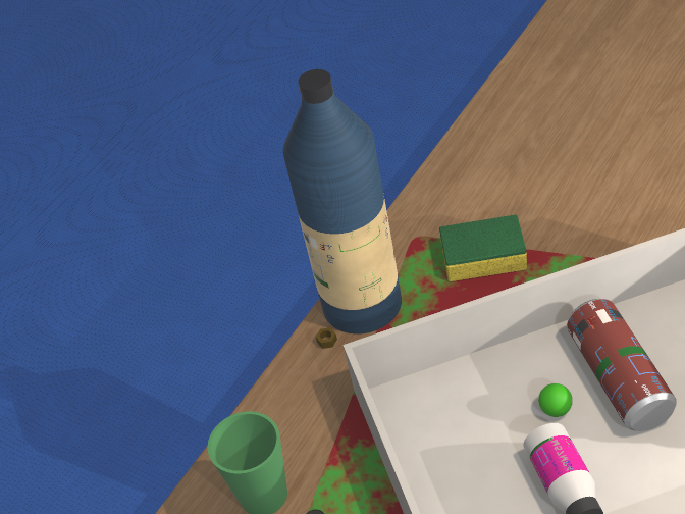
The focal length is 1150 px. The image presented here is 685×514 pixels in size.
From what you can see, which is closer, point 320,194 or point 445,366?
point 320,194

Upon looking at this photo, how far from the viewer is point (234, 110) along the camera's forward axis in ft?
8.223

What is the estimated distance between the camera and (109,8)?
286.1 centimetres

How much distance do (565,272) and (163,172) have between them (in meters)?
1.401

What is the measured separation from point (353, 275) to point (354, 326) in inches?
3.20

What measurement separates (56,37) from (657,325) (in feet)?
6.636

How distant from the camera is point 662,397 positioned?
1.058 meters

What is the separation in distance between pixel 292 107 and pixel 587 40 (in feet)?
3.482

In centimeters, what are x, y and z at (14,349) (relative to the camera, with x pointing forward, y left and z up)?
(212.3, 60.7, -17.1)

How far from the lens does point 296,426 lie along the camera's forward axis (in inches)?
45.76

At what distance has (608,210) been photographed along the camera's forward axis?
51.20 inches

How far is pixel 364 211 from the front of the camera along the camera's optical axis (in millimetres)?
1109

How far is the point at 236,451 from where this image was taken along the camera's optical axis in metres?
1.093

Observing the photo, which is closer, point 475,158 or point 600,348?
point 600,348

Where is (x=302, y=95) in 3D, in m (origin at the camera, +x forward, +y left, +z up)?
(1.040, 0.037, 0.146)

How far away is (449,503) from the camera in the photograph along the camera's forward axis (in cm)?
107.2

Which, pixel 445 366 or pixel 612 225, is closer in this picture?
pixel 445 366
